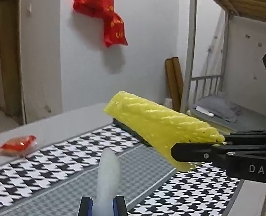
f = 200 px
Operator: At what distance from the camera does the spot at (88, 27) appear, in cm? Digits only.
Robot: 145.7
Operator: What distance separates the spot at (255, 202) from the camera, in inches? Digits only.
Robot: 11.7
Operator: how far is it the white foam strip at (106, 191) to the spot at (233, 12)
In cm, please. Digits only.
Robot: 233.9
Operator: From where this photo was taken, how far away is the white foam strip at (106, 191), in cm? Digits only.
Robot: 12.2
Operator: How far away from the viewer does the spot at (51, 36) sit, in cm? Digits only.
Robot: 138.6
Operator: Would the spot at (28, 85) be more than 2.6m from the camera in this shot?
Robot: no
